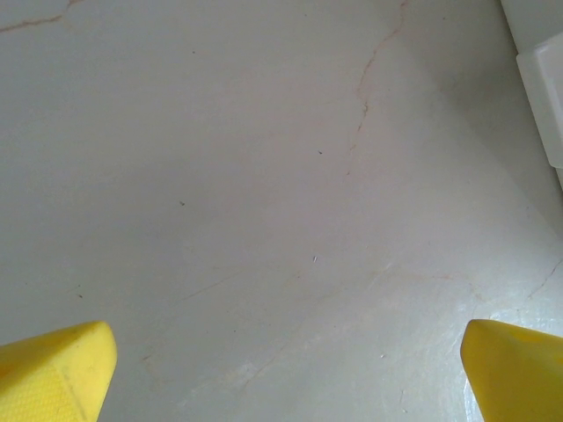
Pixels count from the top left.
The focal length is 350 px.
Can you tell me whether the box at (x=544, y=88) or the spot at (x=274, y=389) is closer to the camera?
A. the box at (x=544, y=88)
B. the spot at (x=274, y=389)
A.
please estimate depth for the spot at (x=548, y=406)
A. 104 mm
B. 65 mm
B.
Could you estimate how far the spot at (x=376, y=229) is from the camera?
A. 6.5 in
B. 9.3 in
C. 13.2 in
A.
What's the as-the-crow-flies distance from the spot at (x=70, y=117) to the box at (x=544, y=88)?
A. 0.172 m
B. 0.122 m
A.
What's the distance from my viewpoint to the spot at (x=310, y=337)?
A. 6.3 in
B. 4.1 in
A.
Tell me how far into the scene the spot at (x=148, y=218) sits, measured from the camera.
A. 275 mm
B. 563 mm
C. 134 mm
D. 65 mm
C.
